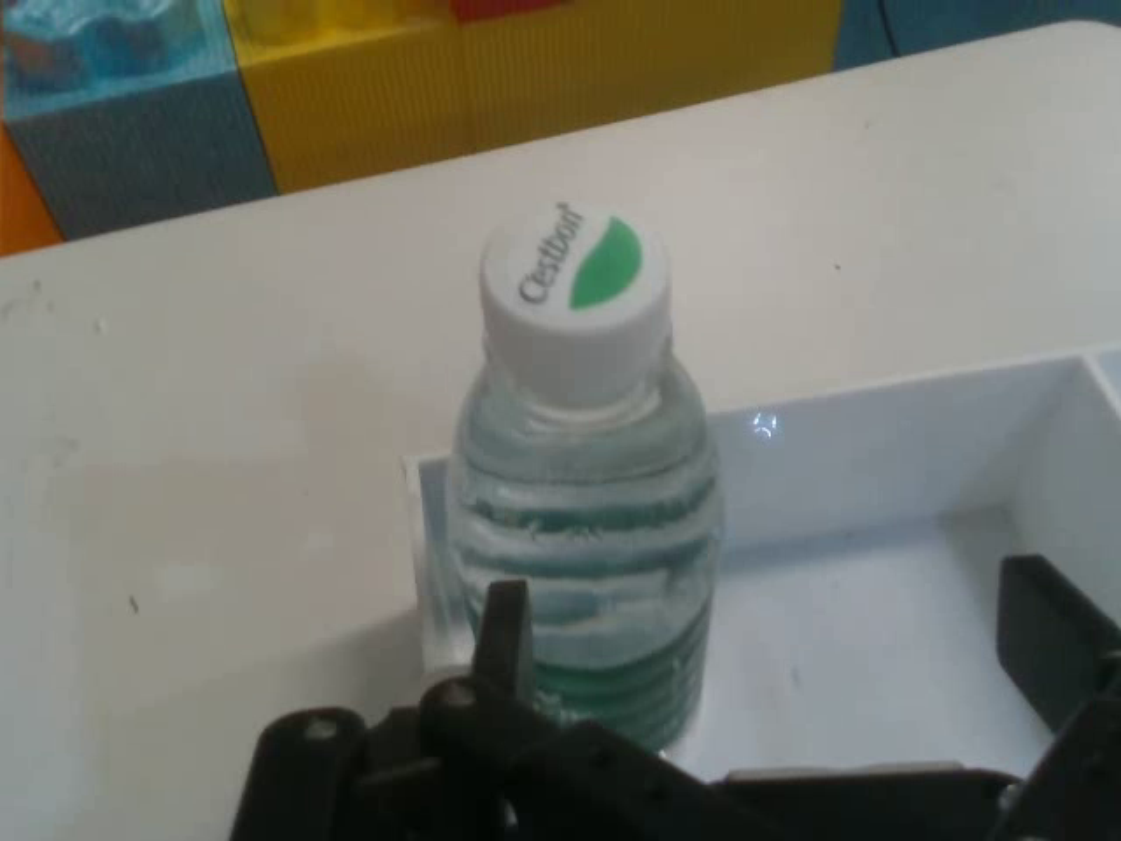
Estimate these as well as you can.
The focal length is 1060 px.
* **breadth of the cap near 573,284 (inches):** 1.2
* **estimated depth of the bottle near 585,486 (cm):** 19.7
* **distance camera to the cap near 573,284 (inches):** 6.7
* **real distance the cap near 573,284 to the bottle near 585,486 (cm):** 4.4
